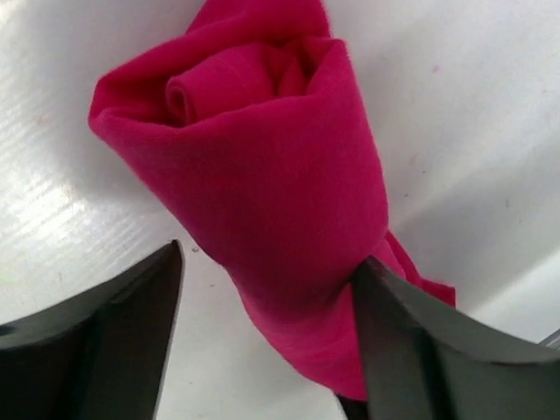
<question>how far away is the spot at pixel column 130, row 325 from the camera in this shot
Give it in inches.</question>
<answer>4.0 inches</answer>
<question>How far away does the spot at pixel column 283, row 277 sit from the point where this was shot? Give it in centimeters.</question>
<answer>12.9 centimeters</answer>
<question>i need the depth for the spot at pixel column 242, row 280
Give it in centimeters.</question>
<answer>13.2 centimeters</answer>
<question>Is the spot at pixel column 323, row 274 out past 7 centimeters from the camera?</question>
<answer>Yep</answer>
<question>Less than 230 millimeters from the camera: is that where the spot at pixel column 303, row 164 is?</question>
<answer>Yep</answer>
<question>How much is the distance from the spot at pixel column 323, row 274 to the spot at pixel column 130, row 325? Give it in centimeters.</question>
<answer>5.7 centimeters</answer>
